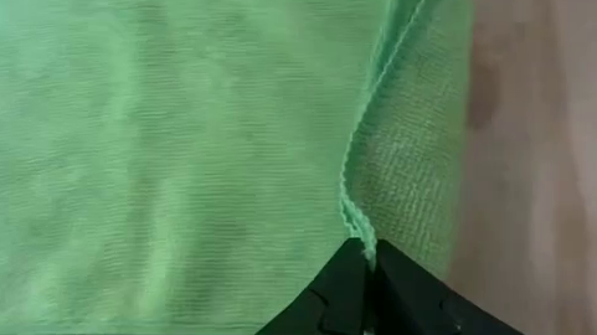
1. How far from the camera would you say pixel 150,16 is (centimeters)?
16.9 centimetres.
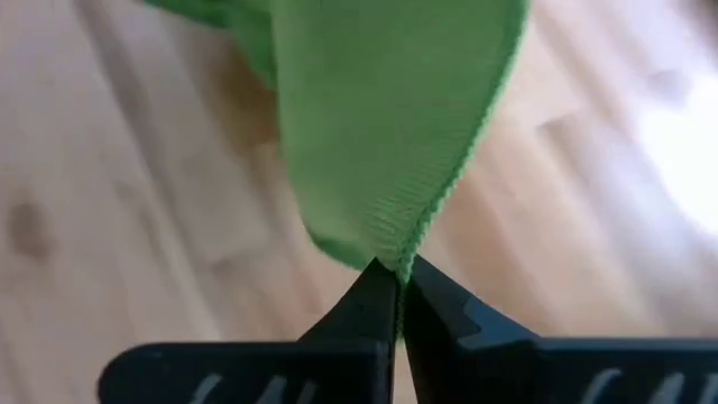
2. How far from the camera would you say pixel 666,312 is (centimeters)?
21.5 centimetres.
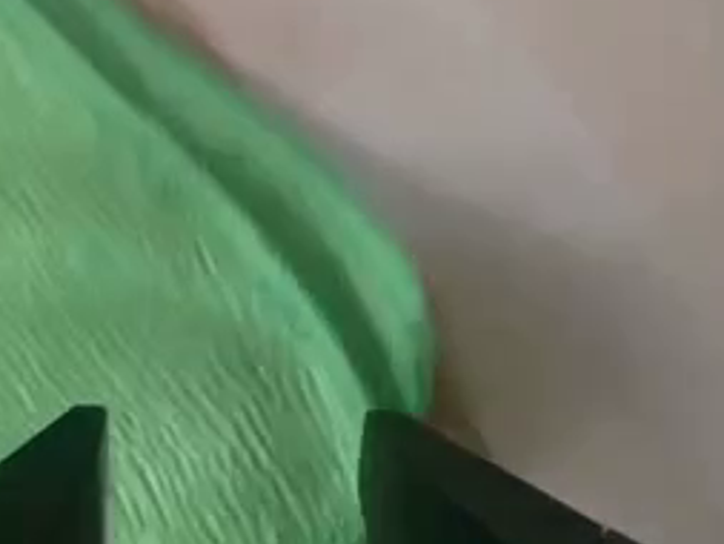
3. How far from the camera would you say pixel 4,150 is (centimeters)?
14.2 centimetres.
